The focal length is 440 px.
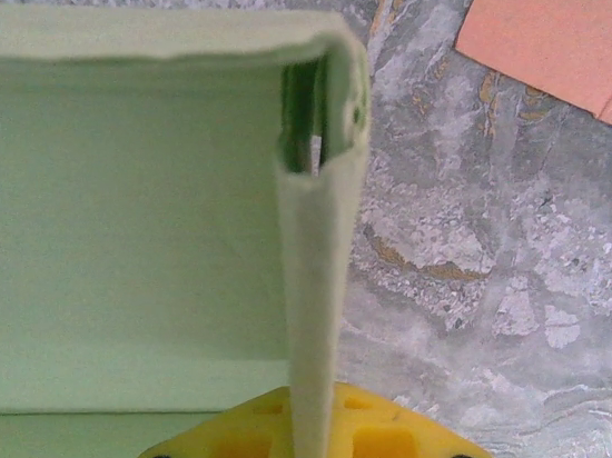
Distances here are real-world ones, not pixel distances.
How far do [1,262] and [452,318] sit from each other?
0.382 ft

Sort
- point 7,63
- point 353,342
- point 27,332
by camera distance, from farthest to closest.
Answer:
point 353,342
point 27,332
point 7,63

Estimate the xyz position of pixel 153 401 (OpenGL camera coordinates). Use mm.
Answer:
(-40, -46, -112)

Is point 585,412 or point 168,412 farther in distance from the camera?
point 585,412

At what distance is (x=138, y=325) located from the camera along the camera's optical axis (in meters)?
0.101

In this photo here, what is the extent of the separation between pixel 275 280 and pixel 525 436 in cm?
11.1

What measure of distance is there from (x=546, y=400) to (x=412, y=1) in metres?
0.129

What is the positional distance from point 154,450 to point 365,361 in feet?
0.248

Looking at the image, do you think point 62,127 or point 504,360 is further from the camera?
point 504,360

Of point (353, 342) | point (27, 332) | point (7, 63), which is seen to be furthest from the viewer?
point (353, 342)

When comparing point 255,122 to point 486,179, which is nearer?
point 255,122

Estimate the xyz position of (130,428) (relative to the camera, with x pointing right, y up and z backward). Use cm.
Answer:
(-4.7, -5.4, -11.5)

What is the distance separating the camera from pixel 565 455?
149mm

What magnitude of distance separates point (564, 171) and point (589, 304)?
0.145ft

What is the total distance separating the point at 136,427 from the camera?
11.5 centimetres

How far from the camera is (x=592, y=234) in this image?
4.94 inches

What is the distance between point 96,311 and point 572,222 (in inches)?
5.08

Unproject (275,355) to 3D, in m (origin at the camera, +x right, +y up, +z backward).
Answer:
(-0.008, -0.031, -0.107)

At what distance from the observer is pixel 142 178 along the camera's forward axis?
88mm

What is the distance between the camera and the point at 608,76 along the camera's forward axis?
0.364ft

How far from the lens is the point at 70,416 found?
11.3cm

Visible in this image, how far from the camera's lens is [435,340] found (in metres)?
0.130

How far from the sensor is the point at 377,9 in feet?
0.337
